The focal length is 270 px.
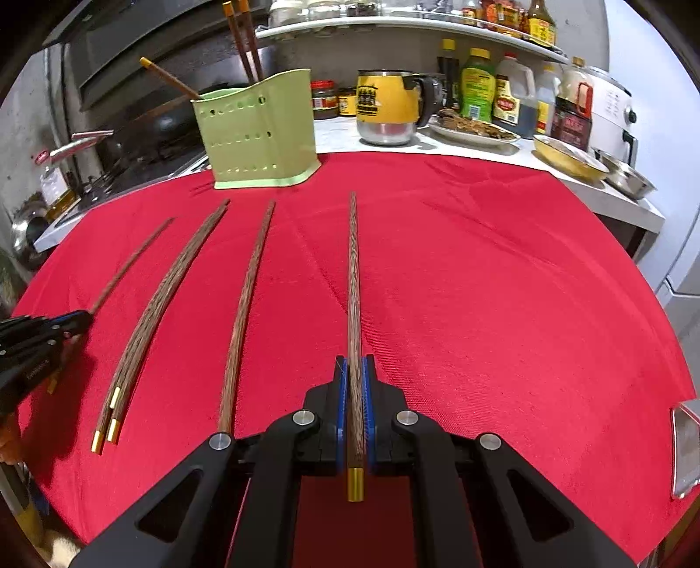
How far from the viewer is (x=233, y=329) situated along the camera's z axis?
148mm

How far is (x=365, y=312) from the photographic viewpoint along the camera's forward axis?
15.7 centimetres

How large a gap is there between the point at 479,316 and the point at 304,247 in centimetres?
13.4

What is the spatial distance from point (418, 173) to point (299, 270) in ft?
0.666

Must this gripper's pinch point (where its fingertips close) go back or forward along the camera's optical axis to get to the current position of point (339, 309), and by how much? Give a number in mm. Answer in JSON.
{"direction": "forward", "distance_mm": 30}

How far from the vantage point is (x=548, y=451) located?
0.295ft

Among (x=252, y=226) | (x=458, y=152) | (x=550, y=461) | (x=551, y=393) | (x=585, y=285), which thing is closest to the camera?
(x=550, y=461)

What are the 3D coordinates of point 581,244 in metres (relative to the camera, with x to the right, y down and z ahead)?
(0.229, -0.055, 0.195)

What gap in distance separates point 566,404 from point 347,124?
64.0 cm

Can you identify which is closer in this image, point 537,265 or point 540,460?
point 540,460

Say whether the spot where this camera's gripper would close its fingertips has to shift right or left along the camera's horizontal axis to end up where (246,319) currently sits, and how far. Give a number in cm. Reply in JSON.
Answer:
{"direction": "left", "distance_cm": 6.7}

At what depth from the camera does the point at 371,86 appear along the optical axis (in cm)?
31.0

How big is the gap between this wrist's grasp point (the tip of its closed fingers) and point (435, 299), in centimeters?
6.8

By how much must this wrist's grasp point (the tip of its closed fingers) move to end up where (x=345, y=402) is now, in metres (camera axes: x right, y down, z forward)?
(-0.004, -0.001, -0.041)

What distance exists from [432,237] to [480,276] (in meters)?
0.051

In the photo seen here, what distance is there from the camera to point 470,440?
68mm

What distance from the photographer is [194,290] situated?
17.8cm

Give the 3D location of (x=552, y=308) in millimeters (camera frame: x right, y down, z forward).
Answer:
(136, 7, 148)

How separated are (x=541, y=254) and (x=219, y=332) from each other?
0.821 ft

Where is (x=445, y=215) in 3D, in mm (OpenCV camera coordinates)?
(82, -74, 223)

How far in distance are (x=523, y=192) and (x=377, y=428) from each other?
323 mm

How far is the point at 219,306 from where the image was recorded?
16.6 centimetres

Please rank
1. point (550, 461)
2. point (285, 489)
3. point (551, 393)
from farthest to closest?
point (551, 393), point (550, 461), point (285, 489)

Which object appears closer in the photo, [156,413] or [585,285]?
[156,413]

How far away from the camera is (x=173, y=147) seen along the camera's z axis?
19.45 inches

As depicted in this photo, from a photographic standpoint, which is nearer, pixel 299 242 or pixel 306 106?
pixel 299 242

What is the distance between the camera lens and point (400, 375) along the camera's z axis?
0.421ft
